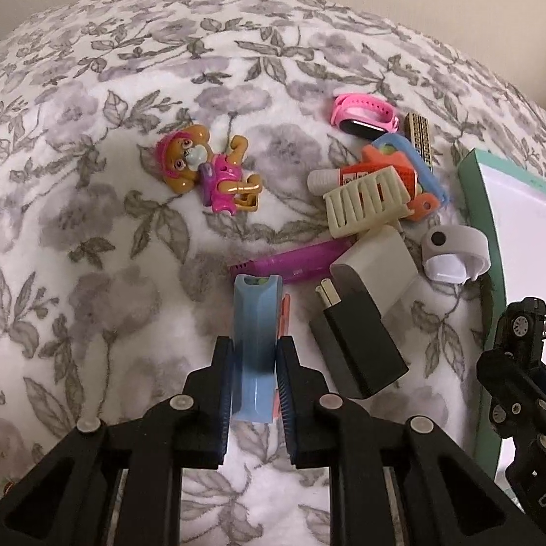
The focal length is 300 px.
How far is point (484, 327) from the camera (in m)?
0.175
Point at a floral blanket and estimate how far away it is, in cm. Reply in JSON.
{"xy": [44, 284], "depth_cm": 17.8}
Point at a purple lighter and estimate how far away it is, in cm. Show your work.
Location: (307, 262)
Edges: (290, 251), (298, 281)
Size in pixels = sqrt((298 - 290)^2 + (281 - 251)^2) = 31 px
Physical size ≈ 1.9 cm
Depth = focal length * physical size / size in pixels = 300 * 1.9 / 31 = 18.4 cm
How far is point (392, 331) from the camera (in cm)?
17.7
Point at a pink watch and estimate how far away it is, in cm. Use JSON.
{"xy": [373, 111], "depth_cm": 23.8}
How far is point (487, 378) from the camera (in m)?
0.105
